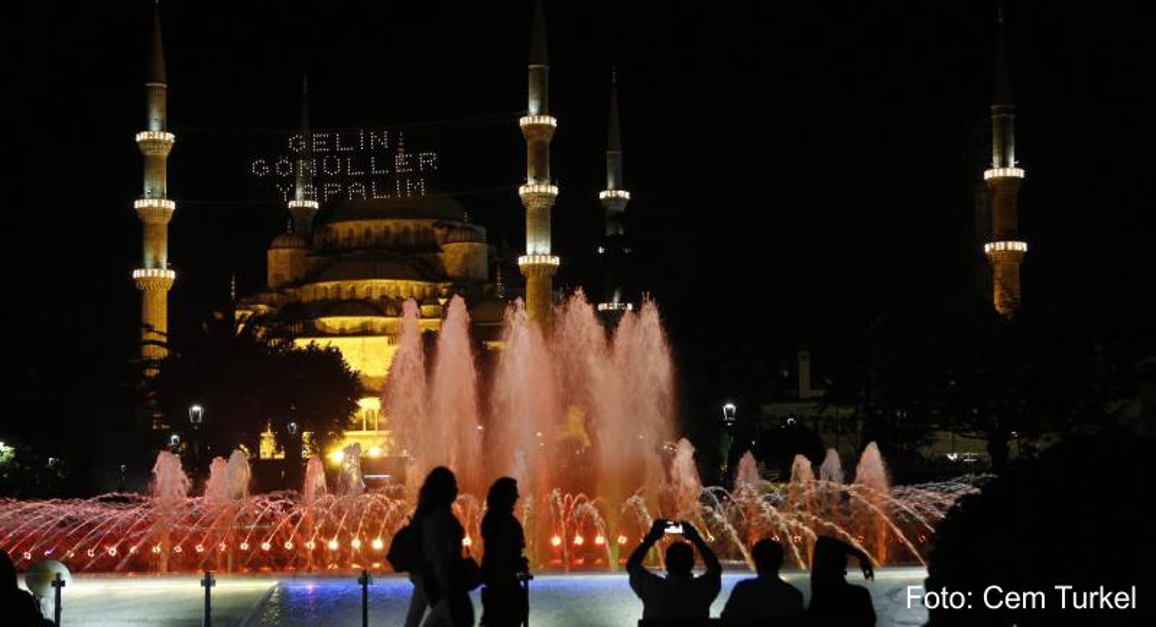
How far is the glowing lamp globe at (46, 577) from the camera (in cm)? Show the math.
Edges: (28, 589), (65, 565)
Real size ≈ 28.8 cm
Size in pixels = √((65 - 28)² + (589 - 565)²) = 44 px
Focal length ≈ 1790 px
Distance = focal length × real size / size in pixels = 1790 × 28.8 / 44 = 1171.6 cm
